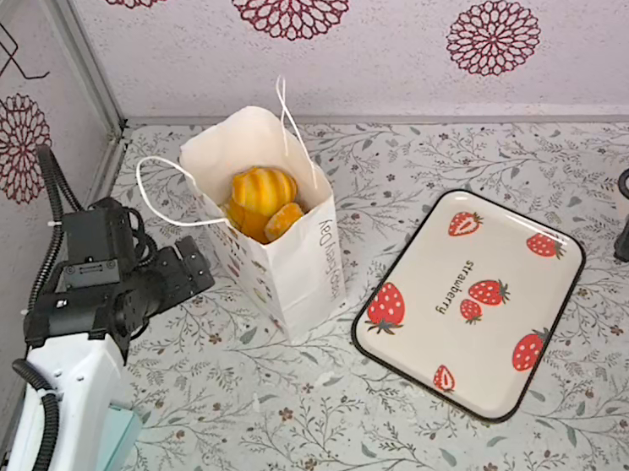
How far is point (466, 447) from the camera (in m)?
0.85
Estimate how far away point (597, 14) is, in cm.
110.6
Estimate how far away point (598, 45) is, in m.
1.16
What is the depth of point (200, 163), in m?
0.88
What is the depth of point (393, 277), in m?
1.01
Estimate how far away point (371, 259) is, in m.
1.04
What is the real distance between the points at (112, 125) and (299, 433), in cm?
73.8
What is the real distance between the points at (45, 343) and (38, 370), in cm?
2.4
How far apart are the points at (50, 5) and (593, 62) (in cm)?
96.2
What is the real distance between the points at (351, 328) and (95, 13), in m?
0.70
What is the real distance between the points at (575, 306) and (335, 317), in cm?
37.6
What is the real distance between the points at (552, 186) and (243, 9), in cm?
63.5
